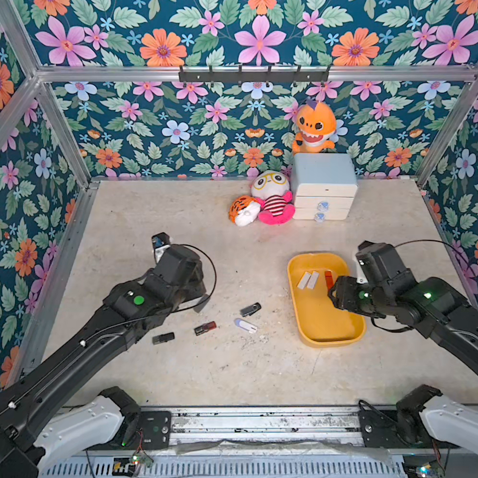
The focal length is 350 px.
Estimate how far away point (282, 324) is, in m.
0.909
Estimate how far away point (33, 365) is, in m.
0.862
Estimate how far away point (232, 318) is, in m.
0.913
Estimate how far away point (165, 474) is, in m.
0.706
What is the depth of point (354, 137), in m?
1.142
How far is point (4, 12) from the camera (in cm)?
81.8
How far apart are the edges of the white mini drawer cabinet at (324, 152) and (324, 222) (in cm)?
21.5
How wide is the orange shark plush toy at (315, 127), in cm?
10.5
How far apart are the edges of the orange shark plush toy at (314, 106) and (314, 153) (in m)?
0.136
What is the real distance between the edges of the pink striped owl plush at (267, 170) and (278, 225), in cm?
18.3
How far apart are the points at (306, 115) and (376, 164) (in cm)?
39.0
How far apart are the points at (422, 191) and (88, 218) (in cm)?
114.4
